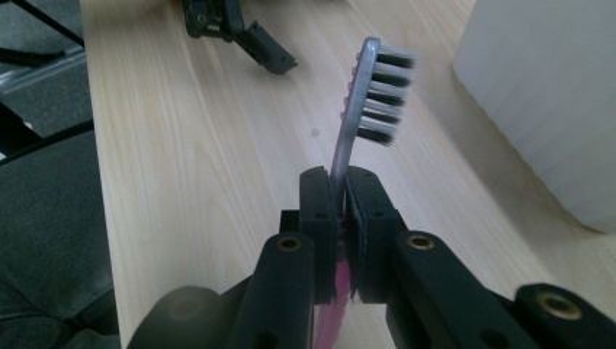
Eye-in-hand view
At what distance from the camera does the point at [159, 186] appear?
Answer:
21.2 centimeters
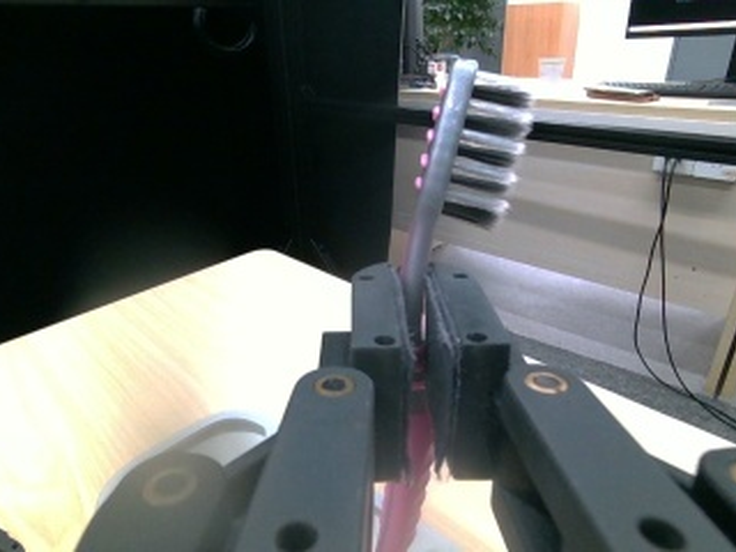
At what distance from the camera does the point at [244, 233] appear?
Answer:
158.2 centimeters
